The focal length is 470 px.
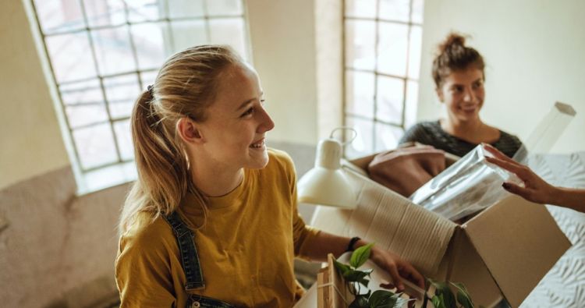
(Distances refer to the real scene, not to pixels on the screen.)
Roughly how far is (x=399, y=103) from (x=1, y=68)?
2178 millimetres

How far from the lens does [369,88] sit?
120 inches

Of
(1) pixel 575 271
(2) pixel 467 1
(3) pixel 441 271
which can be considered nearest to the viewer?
(3) pixel 441 271

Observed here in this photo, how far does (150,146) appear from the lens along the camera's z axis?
1250 mm

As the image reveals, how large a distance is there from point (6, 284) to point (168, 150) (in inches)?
66.6

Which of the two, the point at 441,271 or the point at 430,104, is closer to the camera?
the point at 441,271

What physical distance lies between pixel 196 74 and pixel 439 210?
0.78 m

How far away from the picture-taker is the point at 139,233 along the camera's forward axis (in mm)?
1191

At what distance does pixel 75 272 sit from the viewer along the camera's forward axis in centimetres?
271

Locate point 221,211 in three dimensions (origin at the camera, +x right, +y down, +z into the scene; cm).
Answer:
(-20, 16, 132)

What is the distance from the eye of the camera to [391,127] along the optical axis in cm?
304

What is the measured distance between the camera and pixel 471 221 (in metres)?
1.22

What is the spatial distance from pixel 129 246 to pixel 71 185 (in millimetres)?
1675

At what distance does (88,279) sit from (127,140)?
860 mm

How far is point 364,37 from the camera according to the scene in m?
2.94

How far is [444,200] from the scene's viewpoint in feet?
4.44

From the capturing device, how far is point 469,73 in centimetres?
185

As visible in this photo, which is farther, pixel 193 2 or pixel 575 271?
pixel 193 2

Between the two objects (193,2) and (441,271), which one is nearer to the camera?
(441,271)

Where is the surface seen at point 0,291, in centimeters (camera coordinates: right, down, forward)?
(-144, 68, 233)

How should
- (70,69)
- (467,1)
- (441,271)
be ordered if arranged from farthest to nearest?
1. (70,69)
2. (467,1)
3. (441,271)

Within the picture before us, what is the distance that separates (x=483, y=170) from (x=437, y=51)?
87 centimetres

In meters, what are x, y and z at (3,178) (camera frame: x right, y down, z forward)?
(-1.43, 0.12, 2.34)
